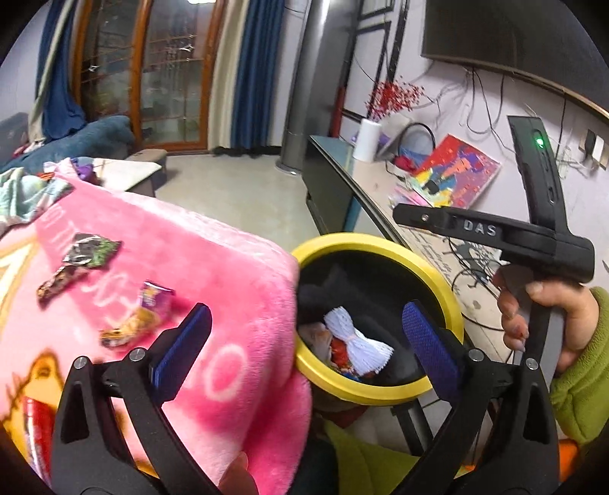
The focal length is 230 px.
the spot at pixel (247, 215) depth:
4.3ft
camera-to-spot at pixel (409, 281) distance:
1.2ft
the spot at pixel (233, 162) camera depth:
6.3ft
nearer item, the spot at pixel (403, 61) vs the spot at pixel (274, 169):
The spot at pixel (403, 61)
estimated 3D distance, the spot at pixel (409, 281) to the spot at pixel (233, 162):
6.2ft
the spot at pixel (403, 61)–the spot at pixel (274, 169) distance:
4.3ft
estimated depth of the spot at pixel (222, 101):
5.3ft
